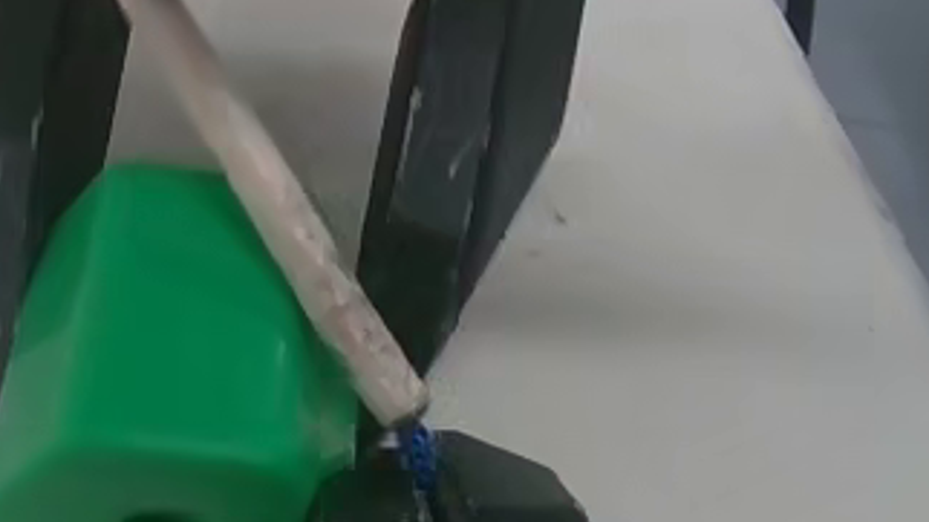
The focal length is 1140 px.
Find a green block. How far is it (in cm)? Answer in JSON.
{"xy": [177, 413], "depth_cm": 8.6}
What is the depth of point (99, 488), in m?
0.09
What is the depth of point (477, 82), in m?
0.10
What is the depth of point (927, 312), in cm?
14.8
